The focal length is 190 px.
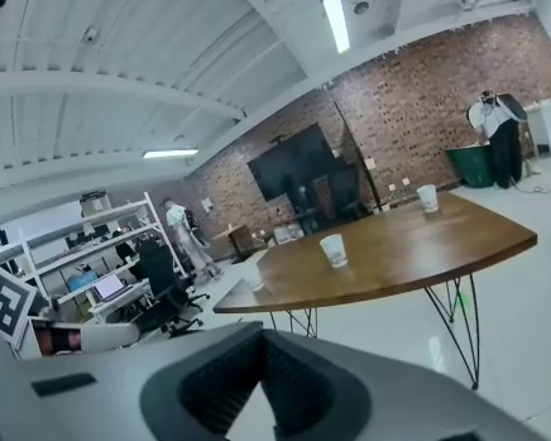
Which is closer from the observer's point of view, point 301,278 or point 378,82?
point 301,278

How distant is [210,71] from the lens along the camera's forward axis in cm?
209.2

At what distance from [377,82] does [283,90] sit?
1.649 meters

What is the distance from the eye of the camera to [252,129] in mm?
3606

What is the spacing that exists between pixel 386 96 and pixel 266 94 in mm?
2160

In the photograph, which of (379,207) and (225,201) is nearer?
(379,207)

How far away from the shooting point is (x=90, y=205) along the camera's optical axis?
2.012m

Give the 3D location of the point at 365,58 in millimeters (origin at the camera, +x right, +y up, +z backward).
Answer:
(1548, 2680, -2483)

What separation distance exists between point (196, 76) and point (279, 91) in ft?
5.544

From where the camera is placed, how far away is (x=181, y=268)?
2.807 metres

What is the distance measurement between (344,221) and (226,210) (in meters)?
3.005

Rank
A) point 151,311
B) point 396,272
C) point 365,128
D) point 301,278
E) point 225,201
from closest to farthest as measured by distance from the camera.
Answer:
point 396,272 → point 301,278 → point 151,311 → point 365,128 → point 225,201

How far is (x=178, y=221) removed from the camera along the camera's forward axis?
3.195 metres

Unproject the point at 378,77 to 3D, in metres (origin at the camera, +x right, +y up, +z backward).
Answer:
(1.723, 2.328, -2.526)

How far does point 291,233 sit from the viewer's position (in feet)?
11.269

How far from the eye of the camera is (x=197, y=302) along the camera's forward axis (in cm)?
270.6

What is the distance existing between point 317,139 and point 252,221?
2.343 m

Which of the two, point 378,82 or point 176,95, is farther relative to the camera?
point 378,82

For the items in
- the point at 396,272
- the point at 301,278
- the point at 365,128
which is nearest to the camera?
the point at 396,272

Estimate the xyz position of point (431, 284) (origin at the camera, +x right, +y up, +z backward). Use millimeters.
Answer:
(346, -139, -348)

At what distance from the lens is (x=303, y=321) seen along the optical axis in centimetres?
143.8

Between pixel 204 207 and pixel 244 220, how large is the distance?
1225 millimetres

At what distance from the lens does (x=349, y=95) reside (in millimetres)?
2795
